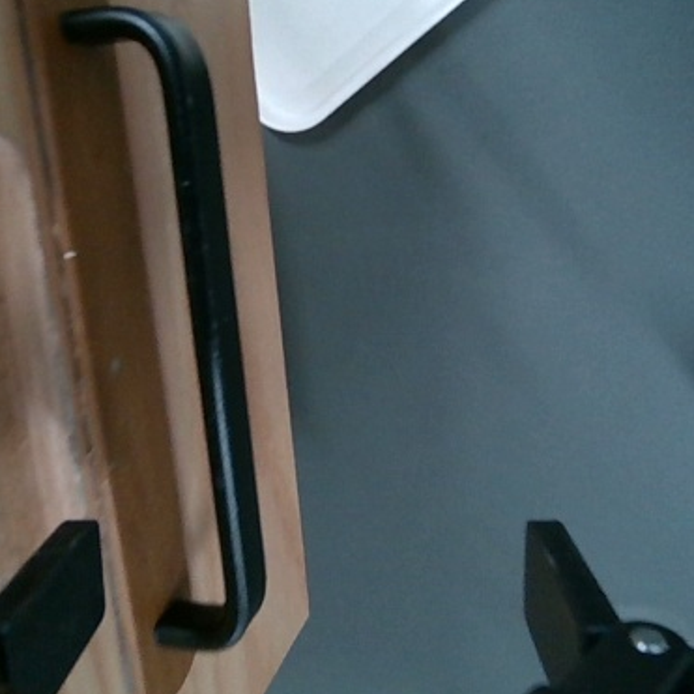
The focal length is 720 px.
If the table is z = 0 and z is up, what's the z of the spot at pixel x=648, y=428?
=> 0.0 cm
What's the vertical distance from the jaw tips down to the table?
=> 28.0 cm
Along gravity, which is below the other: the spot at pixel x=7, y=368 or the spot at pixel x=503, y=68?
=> the spot at pixel x=503, y=68
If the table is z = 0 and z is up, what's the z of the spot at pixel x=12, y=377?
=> 28.6 cm
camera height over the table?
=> 40.4 cm
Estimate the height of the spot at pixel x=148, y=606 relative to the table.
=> 26.8 cm
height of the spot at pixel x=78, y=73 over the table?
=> 26.1 cm
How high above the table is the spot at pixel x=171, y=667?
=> 26.3 cm
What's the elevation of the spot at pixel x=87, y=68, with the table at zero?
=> 25.8 cm
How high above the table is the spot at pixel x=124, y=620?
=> 27.6 cm
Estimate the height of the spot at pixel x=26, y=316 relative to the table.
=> 28.2 cm
